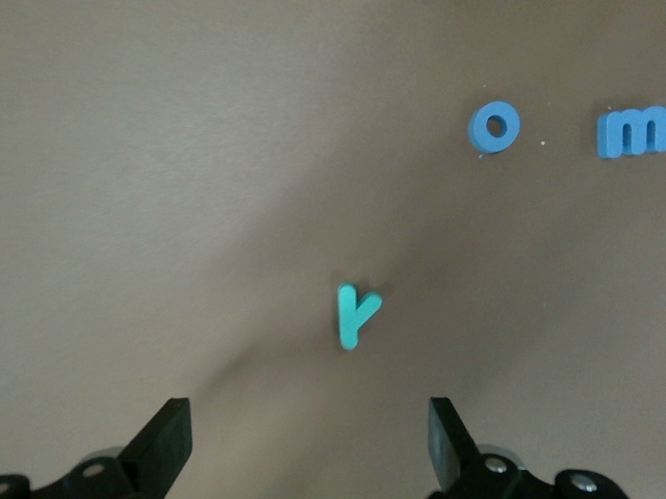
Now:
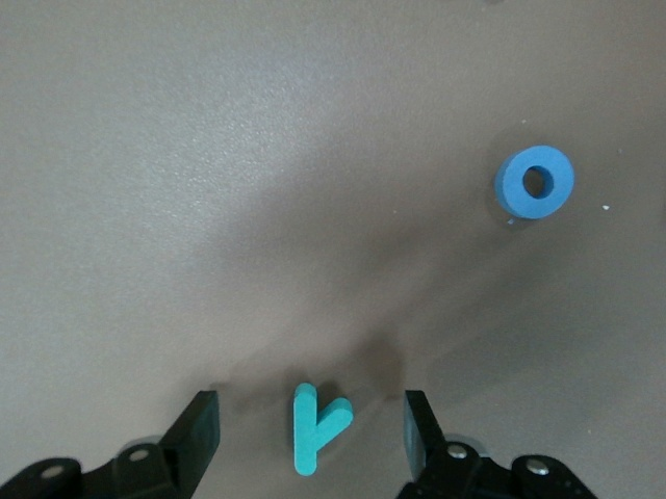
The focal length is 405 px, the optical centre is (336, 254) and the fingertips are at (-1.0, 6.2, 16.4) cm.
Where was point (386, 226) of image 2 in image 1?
[396, 164]
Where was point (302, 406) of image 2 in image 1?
[344, 298]
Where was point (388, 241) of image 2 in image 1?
[398, 175]
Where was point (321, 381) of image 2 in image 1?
[356, 279]
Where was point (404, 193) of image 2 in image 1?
[407, 140]
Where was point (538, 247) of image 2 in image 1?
[500, 173]
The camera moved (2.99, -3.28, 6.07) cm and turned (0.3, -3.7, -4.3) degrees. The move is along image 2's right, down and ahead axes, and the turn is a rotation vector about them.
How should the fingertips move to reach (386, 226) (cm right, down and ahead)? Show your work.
In image 1: (396, 164)
Lens distortion: small
With the camera's turn undone = (396, 164) rotated by (-0.3, 3.7, 4.3) degrees = (430, 171)
Disparity in y = 171 − 226 = -55 px
Pixels from centre = 171 − 254 = -83 px
Depth = (focal length × move down − pixels from centre × move ahead) ÷ disparity = (405 × (-3.28) − (-83) × 6.07) ÷ (-55) = (-1328.4 − (-503.81)) ÷ (-55) = -824.59 ÷ (-55) = 15.0 cm
Right of the camera = (x − centre x) × depth ÷ focal length = (386 − 336) × 15.0 ÷ 405 = 1.9 cm
Down from the camera = (y − centre y) × depth ÷ focal length = (226 − 254) × 15.0 ÷ 405 = -1.0 cm
Offset = (right, down, depth) − fingertips = (1.9, -1.0, 15.0) − (-1.0, 6.2, 16.4) = (2.9, -7.2, -1.4) cm
Between the fingers? no
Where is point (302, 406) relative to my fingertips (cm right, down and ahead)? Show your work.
In image 1: (344, 298)
Lens distortion: small
With the camera's turn undone = (344, 298) rotated by (-0.3, 3.7, 4.3) degrees = (367, 302)
Disparity in y = 302 − 406 = -104 px
Pixels from centre = 302 − 254 = 48 px
Depth = (focal length × move down − pixels from centre × move ahead) ÷ disparity = (405 × (-3.28) − 48 × 6.07) ÷ (-104) = (-1328.4 − 291.36) ÷ (-104) = -1619.76 ÷ (-104) = 15.6 cm
Right of the camera = (x − centre x) × depth ÷ focal length = (302 − 336) × 15.6 ÷ 405 = -1.3 cm
Down from the camera = (y − centre y) × depth ÷ focal length = (406 − 254) × 15.6 ÷ 405 = 5.9 cm
Offset = (right, down, depth) − fingertips = (-1.3, 5.9, 15.6) − (-1.0, 6.2, 16.4) = (-0.3, -0.3, -0.8) cm
Between the fingers? yes
